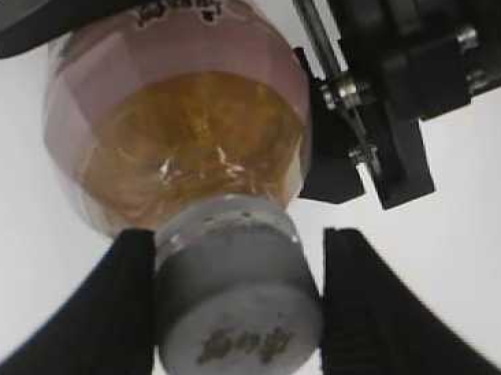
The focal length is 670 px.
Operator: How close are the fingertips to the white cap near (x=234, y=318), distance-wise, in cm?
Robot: 1.2 cm.
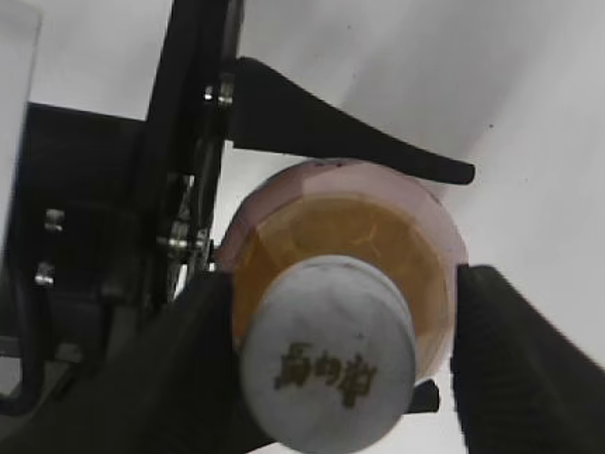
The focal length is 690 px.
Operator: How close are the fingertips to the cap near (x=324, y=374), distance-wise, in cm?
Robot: 1.1 cm.
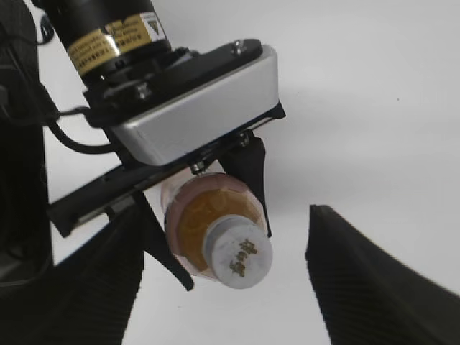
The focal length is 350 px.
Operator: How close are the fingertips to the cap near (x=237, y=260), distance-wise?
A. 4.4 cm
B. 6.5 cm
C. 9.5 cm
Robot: A
